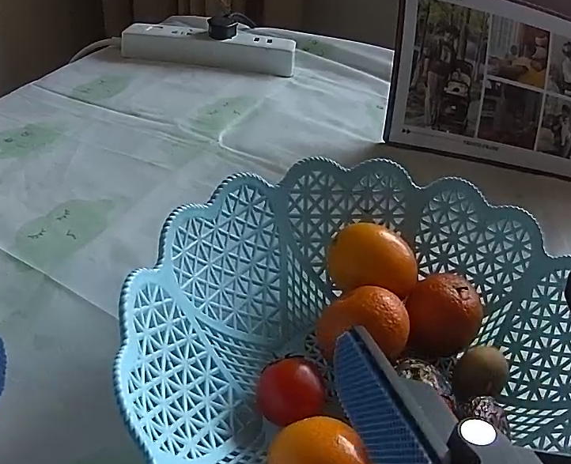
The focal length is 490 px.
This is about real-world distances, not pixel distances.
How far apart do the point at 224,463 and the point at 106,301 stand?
0.105 meters

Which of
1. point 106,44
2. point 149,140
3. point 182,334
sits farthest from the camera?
point 106,44

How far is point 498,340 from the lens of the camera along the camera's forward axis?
8.87 inches

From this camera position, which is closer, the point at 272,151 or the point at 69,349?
the point at 69,349

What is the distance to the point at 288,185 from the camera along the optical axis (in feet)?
0.779

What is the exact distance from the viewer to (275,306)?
8.95 inches

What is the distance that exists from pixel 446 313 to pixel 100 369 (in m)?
0.153

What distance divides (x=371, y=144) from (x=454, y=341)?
0.723 feet

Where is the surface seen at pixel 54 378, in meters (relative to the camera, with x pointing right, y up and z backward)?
(-0.095, -0.064, -0.183)

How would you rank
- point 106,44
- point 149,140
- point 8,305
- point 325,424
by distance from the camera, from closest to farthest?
point 325,424 → point 8,305 → point 149,140 → point 106,44

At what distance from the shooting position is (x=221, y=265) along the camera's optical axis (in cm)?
21.3

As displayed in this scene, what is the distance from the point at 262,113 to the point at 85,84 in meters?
0.171

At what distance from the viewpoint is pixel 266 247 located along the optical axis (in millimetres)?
231

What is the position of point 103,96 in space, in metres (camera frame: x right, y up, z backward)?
(-0.158, 0.120, -0.396)

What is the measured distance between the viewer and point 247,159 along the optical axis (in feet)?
1.132

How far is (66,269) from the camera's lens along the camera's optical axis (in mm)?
232

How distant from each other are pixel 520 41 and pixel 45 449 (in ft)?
1.447

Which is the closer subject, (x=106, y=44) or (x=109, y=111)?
(x=109, y=111)

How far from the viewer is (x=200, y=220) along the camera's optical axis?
0.204 metres

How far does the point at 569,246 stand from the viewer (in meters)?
0.326

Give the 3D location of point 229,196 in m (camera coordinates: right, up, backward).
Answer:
(-0.025, 0.016, -0.217)

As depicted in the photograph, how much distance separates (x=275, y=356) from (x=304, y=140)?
0.686 feet

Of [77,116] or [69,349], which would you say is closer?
[69,349]
